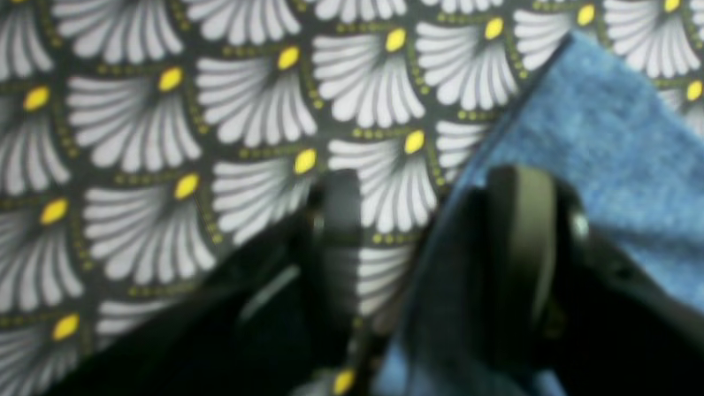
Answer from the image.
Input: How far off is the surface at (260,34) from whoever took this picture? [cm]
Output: 12.6 cm.
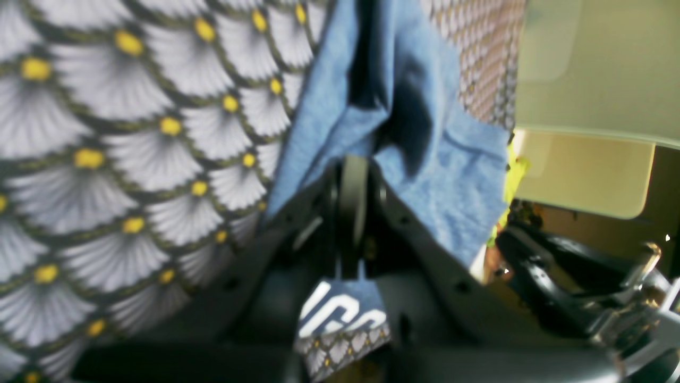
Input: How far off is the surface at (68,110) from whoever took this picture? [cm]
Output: 8.6 cm.
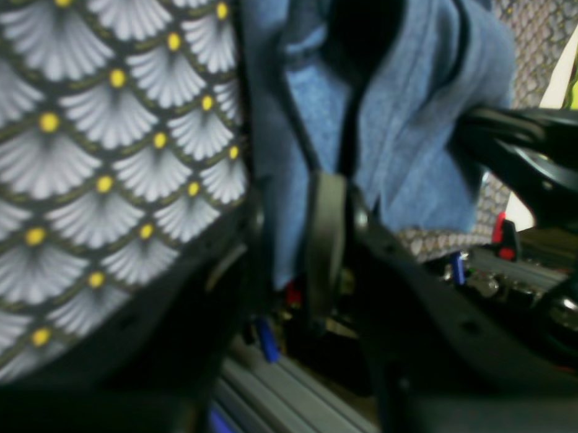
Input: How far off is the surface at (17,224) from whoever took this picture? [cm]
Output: 11.5 cm.
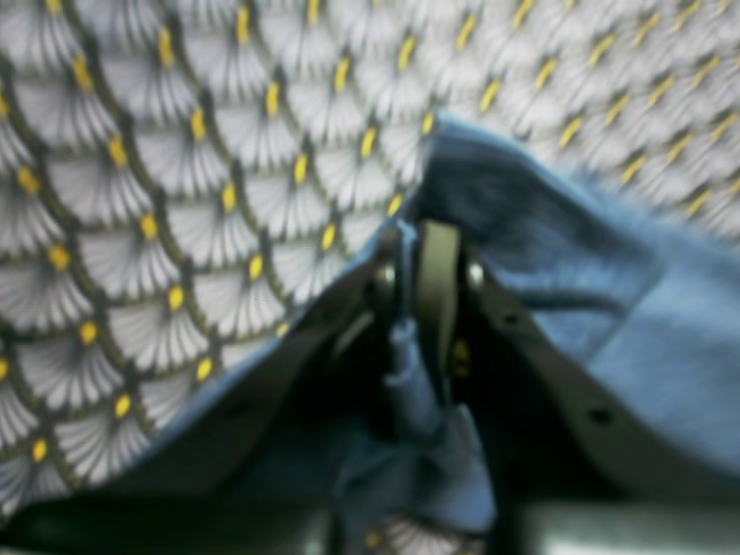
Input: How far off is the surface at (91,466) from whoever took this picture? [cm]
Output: 15.0 cm.
